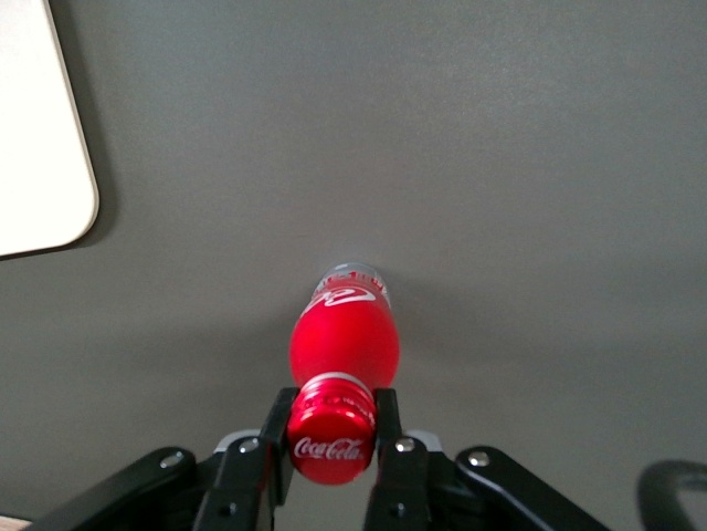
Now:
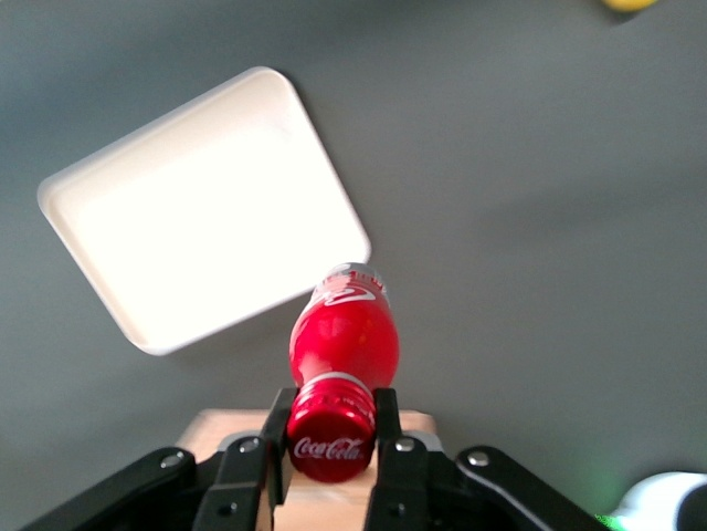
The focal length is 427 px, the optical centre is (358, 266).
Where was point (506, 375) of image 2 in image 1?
[295, 501]
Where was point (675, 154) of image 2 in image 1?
[638, 191]
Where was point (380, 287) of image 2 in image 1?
moved
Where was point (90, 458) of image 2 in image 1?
out of view
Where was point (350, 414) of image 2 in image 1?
moved
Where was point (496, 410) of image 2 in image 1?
out of view
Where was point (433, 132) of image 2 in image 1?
[254, 29]
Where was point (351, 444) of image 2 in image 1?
moved
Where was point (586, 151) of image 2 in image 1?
[501, 141]
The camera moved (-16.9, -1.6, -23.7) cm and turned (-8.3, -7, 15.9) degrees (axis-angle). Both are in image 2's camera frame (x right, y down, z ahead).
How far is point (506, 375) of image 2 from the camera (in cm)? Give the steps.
Match in image 1: (295, 501)
Lens distortion: small
Without the rotation = (295, 501) rotated by (8.3, 7, -15.9) degrees = (403, 427)
Shift in x = 403 − 506 = -103 px
Pixels from centre = 403 − 358 = 45 px
Depth = (focal length × move right − pixels from centre × move ahead) ÷ shift = (427 × (-16.9) − 45 × (-23.7)) ÷ (-103) = (-7216.3 − (-1066.5)) ÷ (-103) = -6149.8 ÷ (-103) = 59.7 cm
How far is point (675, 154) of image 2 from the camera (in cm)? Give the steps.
Match in image 1: (638, 191)
Lens distortion: small
Without the rotation = (638, 191) rotated by (8.3, 7, -15.9) degrees = (691, 21)
Shift in y = 21 − 154 = -133 px
Pixels from centre = 21 − 266 = -245 px
Depth = (focal length × move down − pixels from centre × move ahead) ÷ shift = (427 × (-1.6) − (-245) × (-23.7)) ÷ (-133) = (-683.2 − 5806.5) ÷ (-133) = -6489.7 ÷ (-133) = 48.8 cm
